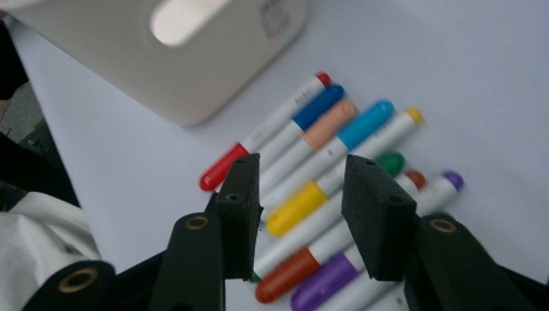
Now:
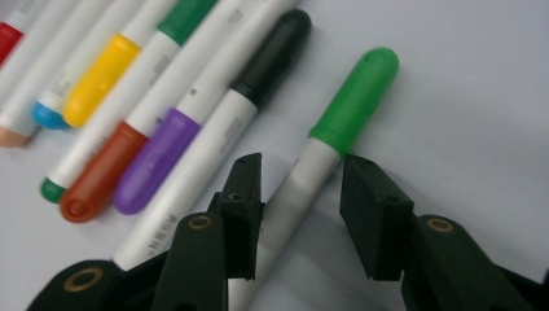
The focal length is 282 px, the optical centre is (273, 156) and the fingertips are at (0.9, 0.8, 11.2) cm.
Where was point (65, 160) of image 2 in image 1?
[264, 258]
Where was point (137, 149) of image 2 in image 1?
[313, 272]
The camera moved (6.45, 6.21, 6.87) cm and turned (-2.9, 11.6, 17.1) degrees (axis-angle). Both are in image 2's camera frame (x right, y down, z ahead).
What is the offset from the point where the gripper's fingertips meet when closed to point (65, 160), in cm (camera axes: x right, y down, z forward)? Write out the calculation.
Match in image 1: (264, 258)
Lens distortion: small
Corrected for the turn = (264, 258) rotated by (2.9, -11.6, -17.1) degrees = (236, 250)
Shift in x = 236 - 65 = 171 px
Pixels from centre = 236 - 273 = -37 px
Depth = (focal length * move right - pixels from centre * move ahead) / shift = (282 * 6.45 - (-37) * 6.87) / 171 = (1818.9 - (-254.19)) / 171 = 2073.09 / 171 = 12.1 cm
Right of the camera = (x - centre x) * depth / focal length = (65 - 273) * 12.1 / 282 = -8.9 cm
Down from the camera = (y - centre y) * depth / focal length = (160 - 156) * 12.1 / 282 = 0.2 cm
Offset = (right, down, depth) - fingertips = (-8.9, 0.2, 12.1) - (0.9, 0.8, 11.2) = (-9.8, -0.6, 0.9) cm
Would closing now pinch that exact spot? no
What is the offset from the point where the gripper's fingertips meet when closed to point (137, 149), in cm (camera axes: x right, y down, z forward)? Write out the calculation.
Match in image 1: (313, 272)
Lens distortion: small
Corrected for the turn = (313, 272) rotated by (2.9, -11.6, -17.1) degrees = (285, 246)
Shift in x = 285 - 137 = 148 px
Pixels from centre = 285 - 273 = 12 px
Depth = (focal length * move right - pixels from centre * move ahead) / shift = (282 * 6.45 - 12 * 6.87) / 148 = (1818.9 - 82.44) / 148 = 1736.46 / 148 = 11.7 cm
Right of the camera = (x - centre x) * depth / focal length = (137 - 273) * 11.7 / 282 = -5.6 cm
Down from the camera = (y - centre y) * depth / focal length = (149 - 156) * 11.7 / 282 = -0.3 cm
Offset = (right, down, depth) - fingertips = (-5.6, -0.3, 11.7) - (0.9, 0.8, 11.2) = (-6.5, -1.1, 0.5) cm
Would closing now pinch that exact spot? no
